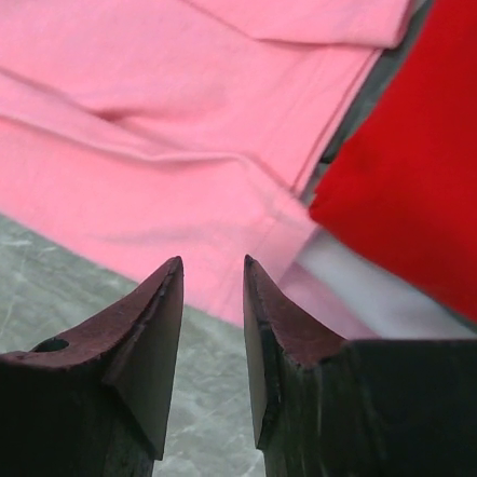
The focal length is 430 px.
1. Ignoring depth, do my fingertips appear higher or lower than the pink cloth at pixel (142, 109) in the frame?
Lower
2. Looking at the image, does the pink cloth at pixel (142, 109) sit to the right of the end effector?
No
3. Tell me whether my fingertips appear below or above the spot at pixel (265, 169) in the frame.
Below
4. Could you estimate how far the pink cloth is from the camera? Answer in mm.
230
